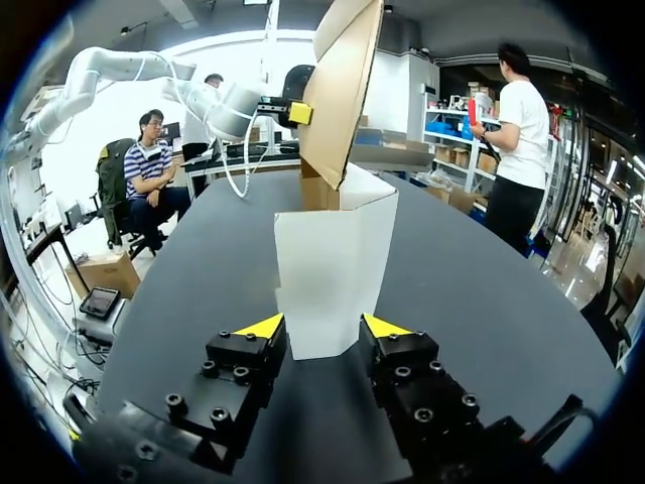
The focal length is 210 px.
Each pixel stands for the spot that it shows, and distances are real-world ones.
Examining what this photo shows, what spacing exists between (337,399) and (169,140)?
3420 mm

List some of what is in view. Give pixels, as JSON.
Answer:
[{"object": "lid", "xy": [343, 91]}]

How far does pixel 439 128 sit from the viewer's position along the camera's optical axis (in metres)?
2.57

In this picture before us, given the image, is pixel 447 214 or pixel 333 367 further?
pixel 447 214

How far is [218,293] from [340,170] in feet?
0.66

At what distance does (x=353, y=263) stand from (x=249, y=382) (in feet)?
0.28

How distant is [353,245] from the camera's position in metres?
0.12

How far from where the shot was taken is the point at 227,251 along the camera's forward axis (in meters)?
0.30

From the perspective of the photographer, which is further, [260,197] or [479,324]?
[260,197]

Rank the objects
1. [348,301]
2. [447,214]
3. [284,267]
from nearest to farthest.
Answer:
[284,267] < [348,301] < [447,214]

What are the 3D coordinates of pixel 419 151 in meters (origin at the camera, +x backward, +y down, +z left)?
(-2.024, -1.000, -1.045)

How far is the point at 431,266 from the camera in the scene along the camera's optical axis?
0.28 metres

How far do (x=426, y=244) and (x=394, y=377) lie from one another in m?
0.32

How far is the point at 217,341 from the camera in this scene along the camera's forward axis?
0.07 m

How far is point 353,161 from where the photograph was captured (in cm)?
194.7

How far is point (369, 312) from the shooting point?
0.541 feet

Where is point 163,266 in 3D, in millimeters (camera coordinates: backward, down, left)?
(-253, 37, 245)

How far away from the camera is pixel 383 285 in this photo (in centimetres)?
24.9
